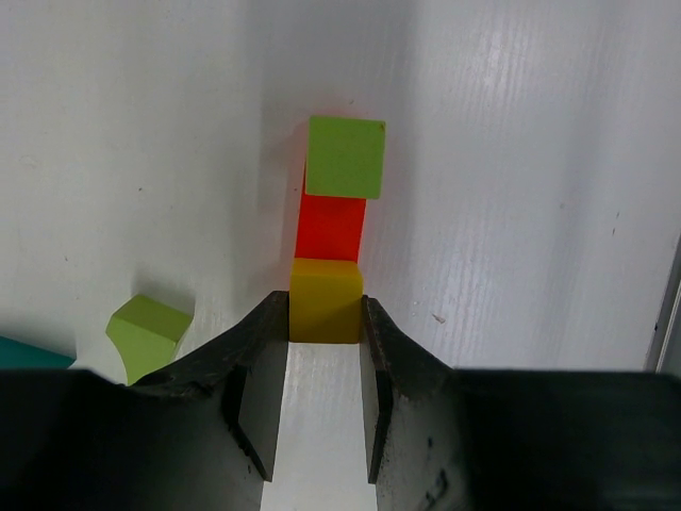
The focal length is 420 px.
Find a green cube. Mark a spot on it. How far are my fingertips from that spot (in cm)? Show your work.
Where the fingertips would meet: pixel (323, 306), depth ≈ 14.9 cm
Green cube: pixel (346, 148), depth ≈ 13.1 cm
Ahead = object depth − fingertip depth = 13.1 − 14.9 = -1.8 cm
Right of the fingertips ≈ 0.8 cm
Down from the fingertips ≈ -5.1 cm
Total distance = √(ahead² + right² + down²) = √((-1.8)² + 0.8² + (-5.1)²) = 5.5 cm
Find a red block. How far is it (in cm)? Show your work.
Position in the image: (330, 220)
Edge pixels: (299, 221), (362, 228)
Span in pixels = √((362 − 299)² + (228 − 221)²) = 63 px
Actual span ≈ 2.4 cm
Distance = focal length × actual span / span in pixels = 420 × 2.4 / 63 = 16.0 cm
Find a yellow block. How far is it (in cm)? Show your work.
Position in the image: (325, 297)
Edge pixels: (324, 342), (327, 260)
Span in pixels = √((327 − 324)² + (342 − 260)²) = 82 px
Actual span ≈ 3.0 cm
Distance = focal length × actual span / span in pixels = 420 × 3.0 / 82 = 15.4 cm
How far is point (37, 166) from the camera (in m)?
0.157
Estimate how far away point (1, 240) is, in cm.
16.2
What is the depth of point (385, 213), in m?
0.174
